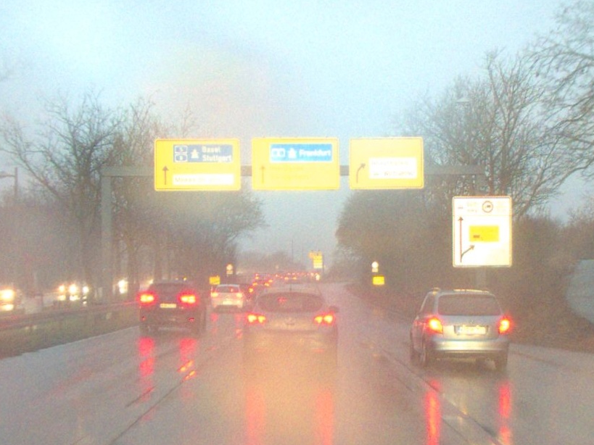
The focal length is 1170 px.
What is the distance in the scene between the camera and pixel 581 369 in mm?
46609

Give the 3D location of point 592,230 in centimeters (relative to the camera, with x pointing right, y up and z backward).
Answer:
(1184, -32, -4683)

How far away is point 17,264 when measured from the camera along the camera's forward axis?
46442mm

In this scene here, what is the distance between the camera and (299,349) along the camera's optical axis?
20.7m

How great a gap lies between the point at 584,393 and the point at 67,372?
813 inches

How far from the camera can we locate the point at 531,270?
155ft

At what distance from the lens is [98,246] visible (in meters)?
47.1

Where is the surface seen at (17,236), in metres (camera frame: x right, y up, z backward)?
(-11.05, -0.54, -46.49)

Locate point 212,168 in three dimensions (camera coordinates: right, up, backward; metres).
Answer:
(-3.41, 2.06, -47.50)

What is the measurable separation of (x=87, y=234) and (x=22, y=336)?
50.0 ft

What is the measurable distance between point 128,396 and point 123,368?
1082 millimetres

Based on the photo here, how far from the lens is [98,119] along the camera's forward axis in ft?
154

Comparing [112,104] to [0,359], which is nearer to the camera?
[0,359]

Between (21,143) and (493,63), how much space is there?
74.3ft

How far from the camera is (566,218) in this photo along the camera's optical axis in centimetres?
4703

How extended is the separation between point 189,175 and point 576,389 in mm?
17556

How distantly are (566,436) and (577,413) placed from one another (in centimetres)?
101

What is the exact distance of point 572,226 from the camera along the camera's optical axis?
154ft

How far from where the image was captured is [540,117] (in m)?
47.2
